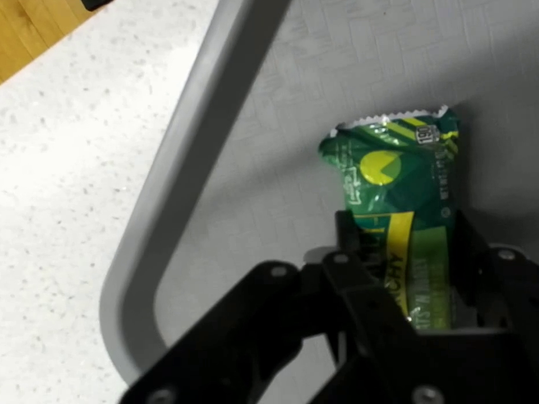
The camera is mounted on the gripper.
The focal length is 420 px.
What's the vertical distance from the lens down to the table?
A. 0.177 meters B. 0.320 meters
A.
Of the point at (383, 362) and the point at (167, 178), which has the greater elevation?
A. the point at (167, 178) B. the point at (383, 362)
B.
